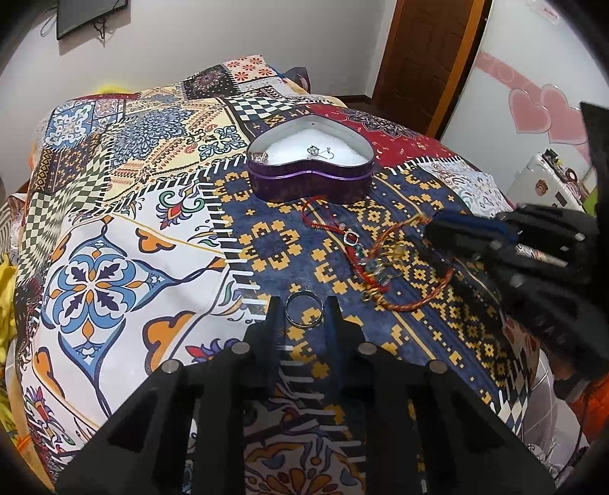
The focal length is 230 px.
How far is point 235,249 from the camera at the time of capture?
0.496 ft

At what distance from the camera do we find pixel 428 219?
164 millimetres

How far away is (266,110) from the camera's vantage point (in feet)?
0.912

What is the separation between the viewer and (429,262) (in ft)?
0.485

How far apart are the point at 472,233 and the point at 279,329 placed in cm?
11.6

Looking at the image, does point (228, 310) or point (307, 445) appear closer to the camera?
point (307, 445)

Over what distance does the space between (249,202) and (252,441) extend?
0.160 meters

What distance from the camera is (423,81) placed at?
130.4 centimetres

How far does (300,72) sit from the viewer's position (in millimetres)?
1140

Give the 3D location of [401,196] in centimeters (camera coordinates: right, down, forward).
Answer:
(8.0, -4.1, 18.0)

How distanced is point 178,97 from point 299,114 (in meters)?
0.492

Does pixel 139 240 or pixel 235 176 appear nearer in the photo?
pixel 139 240

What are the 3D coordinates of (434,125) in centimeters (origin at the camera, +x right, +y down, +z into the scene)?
(65.9, -61.4, 94.0)

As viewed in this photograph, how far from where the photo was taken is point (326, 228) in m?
0.163

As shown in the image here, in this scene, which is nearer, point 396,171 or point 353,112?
point 396,171

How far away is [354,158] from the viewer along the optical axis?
17.4cm

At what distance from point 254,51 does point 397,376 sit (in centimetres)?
162.2

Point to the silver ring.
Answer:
(303, 309)
